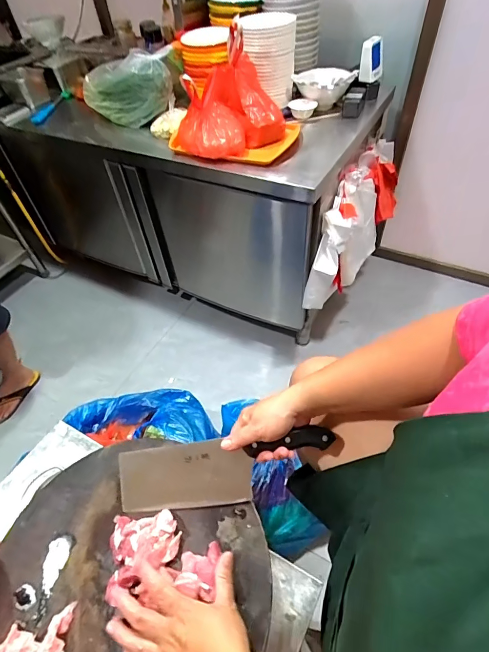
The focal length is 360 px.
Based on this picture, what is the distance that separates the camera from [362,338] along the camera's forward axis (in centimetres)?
171.0

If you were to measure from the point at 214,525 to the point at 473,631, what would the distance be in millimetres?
356

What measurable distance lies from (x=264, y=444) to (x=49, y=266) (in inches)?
74.60

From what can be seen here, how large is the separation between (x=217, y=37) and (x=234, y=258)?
781 millimetres

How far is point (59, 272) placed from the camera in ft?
6.515

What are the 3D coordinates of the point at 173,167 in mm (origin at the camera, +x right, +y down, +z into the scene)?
(-217, -490, 1120)

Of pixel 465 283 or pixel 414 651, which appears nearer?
pixel 414 651

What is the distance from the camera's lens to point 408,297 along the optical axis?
5.786 ft

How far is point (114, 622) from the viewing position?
0.394 meters

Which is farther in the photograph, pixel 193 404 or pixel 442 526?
pixel 193 404

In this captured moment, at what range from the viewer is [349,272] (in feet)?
4.075

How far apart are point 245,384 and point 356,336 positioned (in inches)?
23.15

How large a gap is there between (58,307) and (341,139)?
4.634 ft

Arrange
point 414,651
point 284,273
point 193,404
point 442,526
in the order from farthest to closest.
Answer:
point 284,273 > point 193,404 > point 442,526 > point 414,651

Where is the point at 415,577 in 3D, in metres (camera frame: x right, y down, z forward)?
(0.090, 0.133, 0.192)

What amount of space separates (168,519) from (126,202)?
1217 mm

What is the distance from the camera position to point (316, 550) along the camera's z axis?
1092 mm

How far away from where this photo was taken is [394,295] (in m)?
1.758

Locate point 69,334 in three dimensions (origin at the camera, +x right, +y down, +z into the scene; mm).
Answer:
(-803, 39, 1667)

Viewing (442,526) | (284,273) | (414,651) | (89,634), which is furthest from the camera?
(284,273)

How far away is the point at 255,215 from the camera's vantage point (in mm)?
1129

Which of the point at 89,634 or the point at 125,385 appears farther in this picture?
the point at 125,385

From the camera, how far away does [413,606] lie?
0.184m
